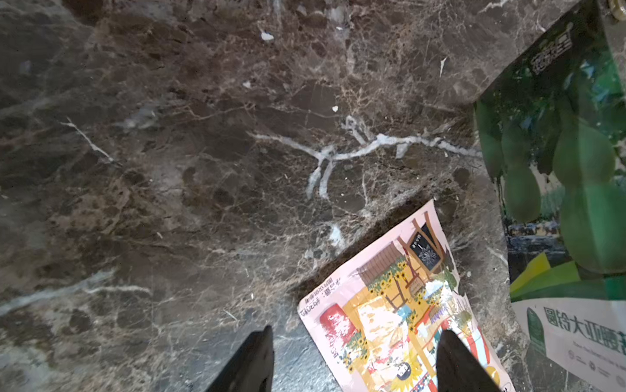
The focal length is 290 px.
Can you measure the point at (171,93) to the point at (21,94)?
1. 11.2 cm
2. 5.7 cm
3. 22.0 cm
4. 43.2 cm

2

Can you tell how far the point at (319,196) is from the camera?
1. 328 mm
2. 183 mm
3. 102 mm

2

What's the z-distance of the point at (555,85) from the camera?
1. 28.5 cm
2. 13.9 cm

2

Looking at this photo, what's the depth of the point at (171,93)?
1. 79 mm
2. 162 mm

2

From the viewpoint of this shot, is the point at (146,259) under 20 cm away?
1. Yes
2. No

1

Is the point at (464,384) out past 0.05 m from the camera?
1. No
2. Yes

2

